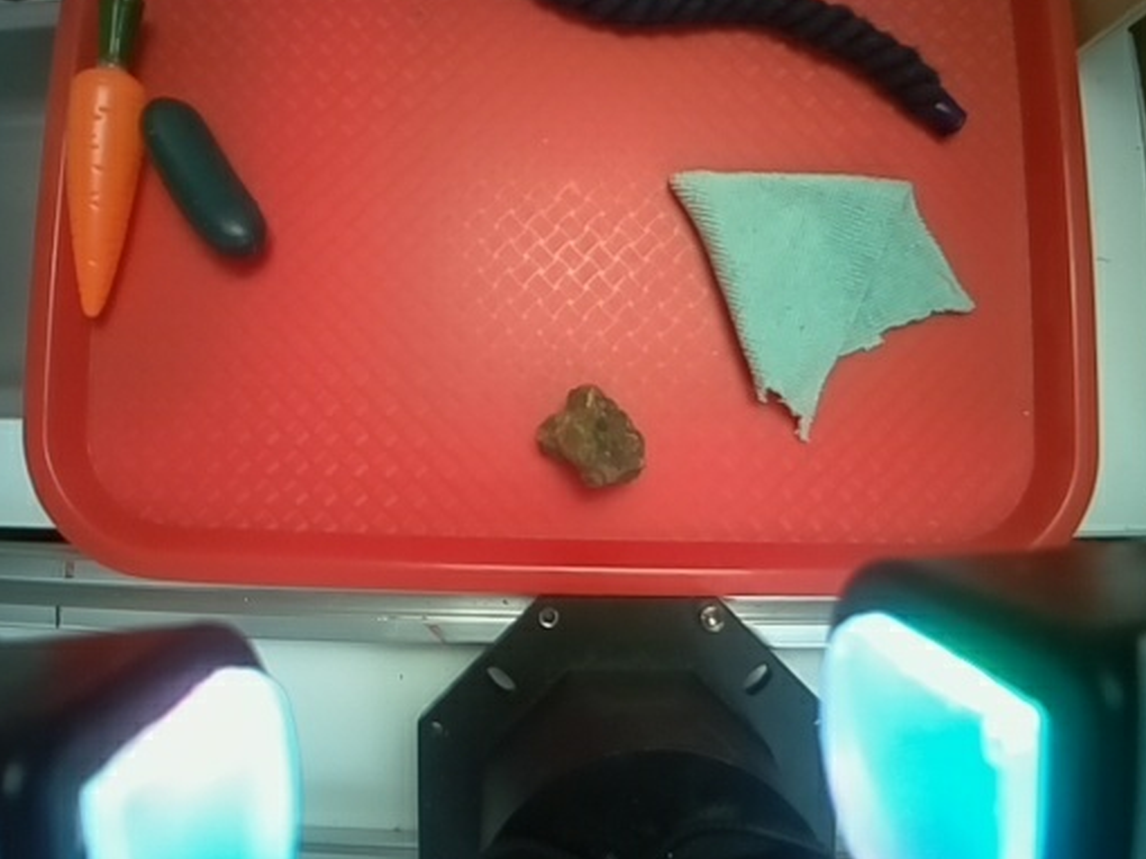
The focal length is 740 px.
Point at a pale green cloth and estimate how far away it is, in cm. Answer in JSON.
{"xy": [819, 275], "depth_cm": 28.1}
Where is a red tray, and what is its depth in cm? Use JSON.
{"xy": [378, 468], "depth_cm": 27.9}
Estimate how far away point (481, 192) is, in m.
0.286
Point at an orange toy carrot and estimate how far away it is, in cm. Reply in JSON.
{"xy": [99, 163], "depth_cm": 26.5}
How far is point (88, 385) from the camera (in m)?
0.278
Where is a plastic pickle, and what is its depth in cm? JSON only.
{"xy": [201, 176], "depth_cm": 26.5}
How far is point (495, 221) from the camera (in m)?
0.286
